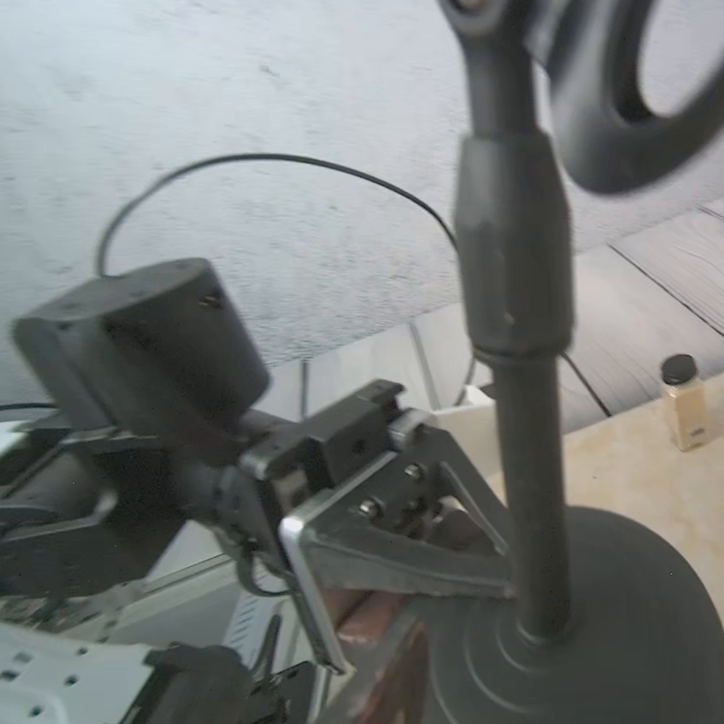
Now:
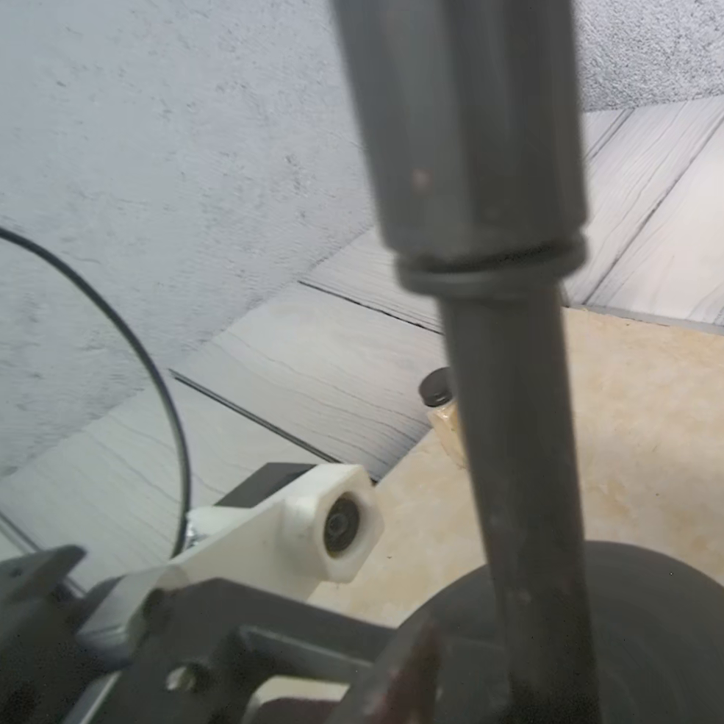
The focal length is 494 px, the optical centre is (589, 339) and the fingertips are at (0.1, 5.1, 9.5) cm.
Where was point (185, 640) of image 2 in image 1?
[422, 454]
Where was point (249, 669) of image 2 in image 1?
[440, 484]
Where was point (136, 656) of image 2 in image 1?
[404, 450]
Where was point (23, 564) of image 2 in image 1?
[384, 384]
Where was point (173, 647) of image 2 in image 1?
[417, 454]
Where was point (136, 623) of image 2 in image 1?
[409, 434]
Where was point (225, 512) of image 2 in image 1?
[480, 395]
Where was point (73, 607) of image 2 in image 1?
[392, 413]
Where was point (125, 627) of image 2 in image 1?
[404, 434]
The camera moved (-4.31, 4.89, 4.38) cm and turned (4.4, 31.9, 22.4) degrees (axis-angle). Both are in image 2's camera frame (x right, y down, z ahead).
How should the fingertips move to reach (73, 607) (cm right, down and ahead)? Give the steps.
In image 1: (392, 413)
Lens distortion: small, but non-square pixels can throw off triangulation
Estimated depth ≈ 10.1 cm
Right of the camera ≈ -10.6 cm
Down from the camera ≈ 5.1 cm
Offset = (right, down, depth) - fingertips = (-10.6, 5.1, 10.1) - (0.1, 5.1, 9.5) = (-10.7, 0.0, 0.6) cm
Would the fingertips close on that exact spot? no
